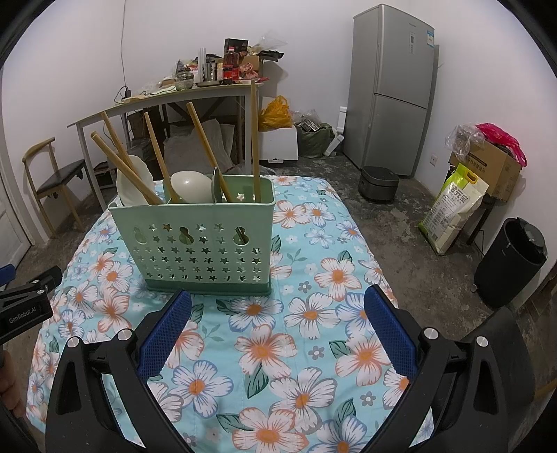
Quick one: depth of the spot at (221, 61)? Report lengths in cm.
102.0 centimeters.
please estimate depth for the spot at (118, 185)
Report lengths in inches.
7.4 inches.
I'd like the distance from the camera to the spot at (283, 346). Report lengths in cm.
21.9 centimeters.
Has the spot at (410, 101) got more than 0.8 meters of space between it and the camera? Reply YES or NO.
YES.
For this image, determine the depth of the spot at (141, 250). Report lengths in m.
0.221 meters.
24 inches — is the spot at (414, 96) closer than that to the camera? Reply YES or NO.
NO.
